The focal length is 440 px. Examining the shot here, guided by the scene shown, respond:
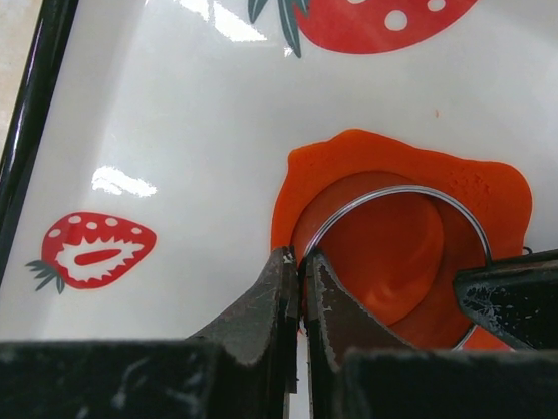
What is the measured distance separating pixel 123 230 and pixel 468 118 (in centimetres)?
13.5

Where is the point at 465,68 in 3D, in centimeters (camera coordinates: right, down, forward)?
(6.9, -5.2, 15.4)

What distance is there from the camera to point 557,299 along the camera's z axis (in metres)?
0.12

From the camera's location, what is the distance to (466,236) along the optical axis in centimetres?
15.7

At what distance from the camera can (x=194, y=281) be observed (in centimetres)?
17.1

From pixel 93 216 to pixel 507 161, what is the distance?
0.521 ft

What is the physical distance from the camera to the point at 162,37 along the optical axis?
145 millimetres

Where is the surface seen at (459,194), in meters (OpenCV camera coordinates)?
(0.072, -0.006, 0.169)

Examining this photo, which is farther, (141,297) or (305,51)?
(141,297)

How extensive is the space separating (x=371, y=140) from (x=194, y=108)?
6.5 centimetres

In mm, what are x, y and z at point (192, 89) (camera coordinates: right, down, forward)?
(-29, -41, 151)

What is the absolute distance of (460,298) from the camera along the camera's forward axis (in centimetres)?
14.2

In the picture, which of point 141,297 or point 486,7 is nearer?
point 486,7

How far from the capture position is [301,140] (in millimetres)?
158

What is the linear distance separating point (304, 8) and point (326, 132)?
1.68 inches

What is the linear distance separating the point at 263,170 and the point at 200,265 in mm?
44

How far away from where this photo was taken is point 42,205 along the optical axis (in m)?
0.16

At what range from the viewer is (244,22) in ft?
0.48

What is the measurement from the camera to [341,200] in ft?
0.51

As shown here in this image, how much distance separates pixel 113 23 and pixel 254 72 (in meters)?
0.05
